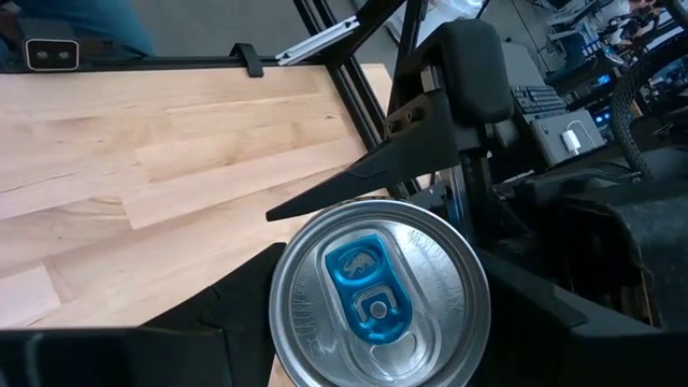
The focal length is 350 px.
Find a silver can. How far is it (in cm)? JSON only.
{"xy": [381, 294], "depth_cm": 8.0}
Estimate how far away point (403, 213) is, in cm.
8.3
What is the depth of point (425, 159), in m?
0.134
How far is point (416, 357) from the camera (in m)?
0.079
